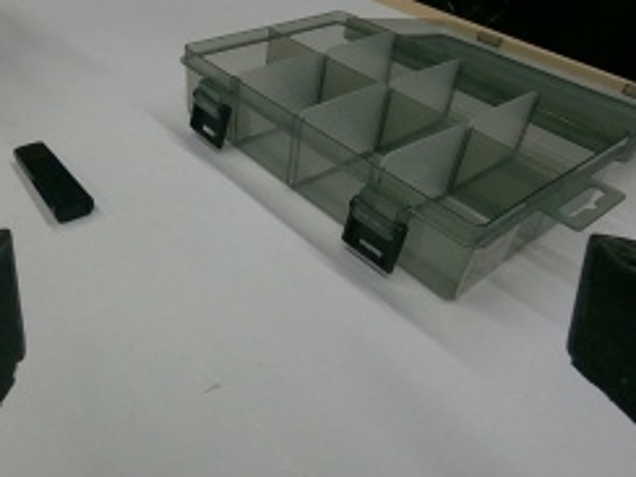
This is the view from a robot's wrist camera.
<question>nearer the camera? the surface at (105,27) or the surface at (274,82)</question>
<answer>The surface at (274,82).</answer>
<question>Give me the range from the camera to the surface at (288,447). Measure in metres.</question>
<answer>0.178 m.</answer>
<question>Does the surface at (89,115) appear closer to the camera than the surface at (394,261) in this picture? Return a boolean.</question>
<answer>False</answer>
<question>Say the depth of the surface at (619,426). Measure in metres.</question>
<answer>0.205 m.</answer>
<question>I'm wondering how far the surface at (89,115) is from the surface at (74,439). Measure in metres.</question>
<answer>0.207 m.</answer>
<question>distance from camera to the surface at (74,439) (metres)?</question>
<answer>0.167 m.</answer>
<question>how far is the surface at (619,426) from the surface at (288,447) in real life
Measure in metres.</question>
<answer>0.112 m.</answer>
